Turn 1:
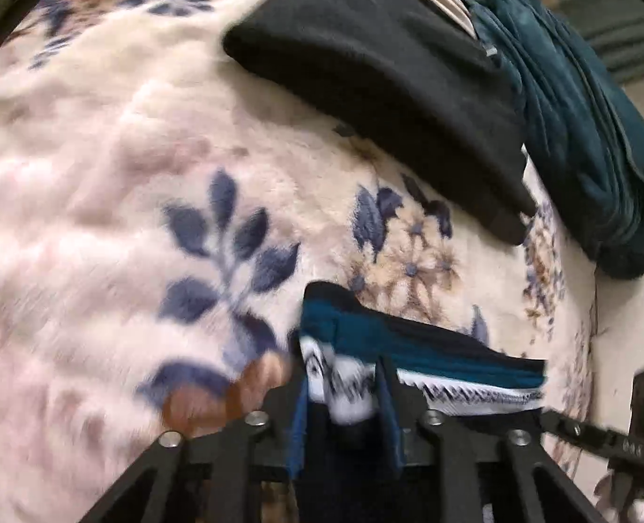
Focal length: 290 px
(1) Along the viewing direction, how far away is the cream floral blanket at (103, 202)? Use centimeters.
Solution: 9.7
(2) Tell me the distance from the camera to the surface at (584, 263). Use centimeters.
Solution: 45.3
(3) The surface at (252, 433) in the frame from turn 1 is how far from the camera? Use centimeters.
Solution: 6.5
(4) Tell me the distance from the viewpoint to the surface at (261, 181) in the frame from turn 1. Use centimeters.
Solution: 13.4
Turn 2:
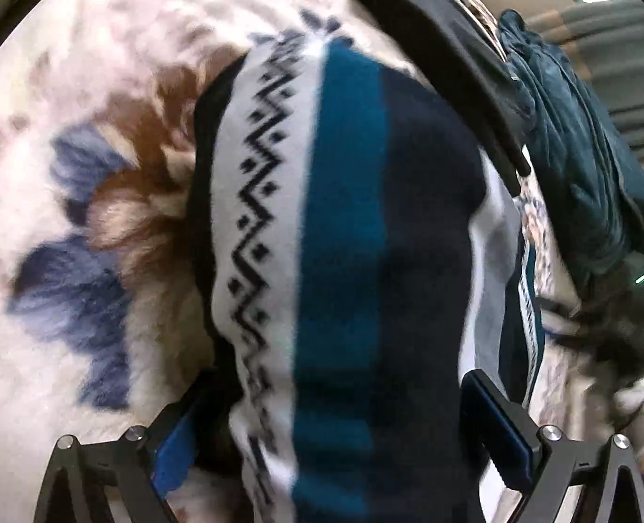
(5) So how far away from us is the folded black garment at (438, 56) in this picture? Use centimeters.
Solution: 21.0
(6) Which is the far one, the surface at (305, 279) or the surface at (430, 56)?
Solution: surface at (430, 56)
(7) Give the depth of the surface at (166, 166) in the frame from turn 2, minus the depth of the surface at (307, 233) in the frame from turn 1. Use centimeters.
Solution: -3.8
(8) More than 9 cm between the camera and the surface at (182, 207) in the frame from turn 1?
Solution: Yes
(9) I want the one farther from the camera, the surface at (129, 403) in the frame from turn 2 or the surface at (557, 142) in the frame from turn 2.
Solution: surface at (557, 142) in the frame from turn 2
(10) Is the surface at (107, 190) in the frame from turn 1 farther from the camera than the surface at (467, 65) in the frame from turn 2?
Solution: No
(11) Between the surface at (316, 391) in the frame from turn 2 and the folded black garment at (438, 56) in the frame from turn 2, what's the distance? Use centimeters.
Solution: 29.3
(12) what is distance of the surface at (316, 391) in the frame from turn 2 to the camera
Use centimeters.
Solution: 6.5
